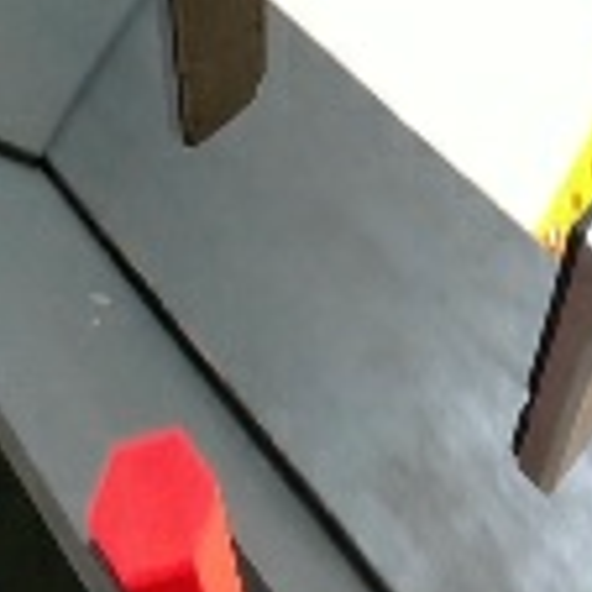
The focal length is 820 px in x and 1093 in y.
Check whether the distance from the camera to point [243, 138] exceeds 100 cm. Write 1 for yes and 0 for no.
0
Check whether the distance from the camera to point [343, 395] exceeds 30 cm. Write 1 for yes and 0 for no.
1
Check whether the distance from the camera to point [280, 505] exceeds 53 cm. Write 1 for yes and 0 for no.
0
